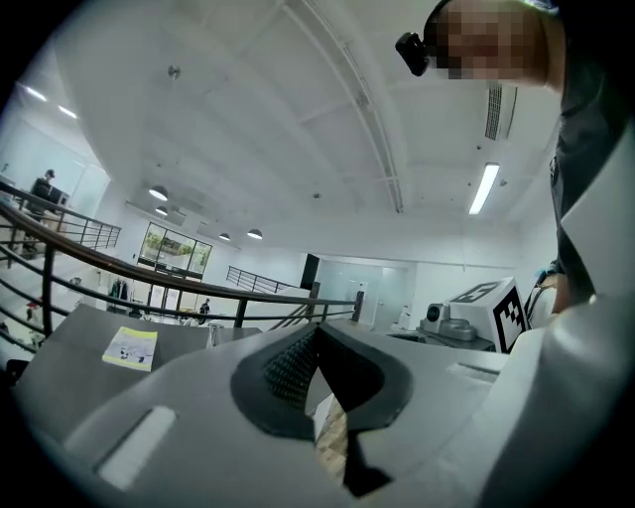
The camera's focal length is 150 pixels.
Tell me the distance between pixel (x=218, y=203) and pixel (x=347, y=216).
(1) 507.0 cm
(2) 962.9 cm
1
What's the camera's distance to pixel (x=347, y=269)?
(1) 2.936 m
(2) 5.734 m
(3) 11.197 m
2
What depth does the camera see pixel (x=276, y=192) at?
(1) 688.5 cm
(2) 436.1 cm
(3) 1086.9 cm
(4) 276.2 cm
2
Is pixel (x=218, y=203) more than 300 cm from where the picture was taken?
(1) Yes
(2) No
1
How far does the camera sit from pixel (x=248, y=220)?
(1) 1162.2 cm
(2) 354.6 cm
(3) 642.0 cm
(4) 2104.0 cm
3
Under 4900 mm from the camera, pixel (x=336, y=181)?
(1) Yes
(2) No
1
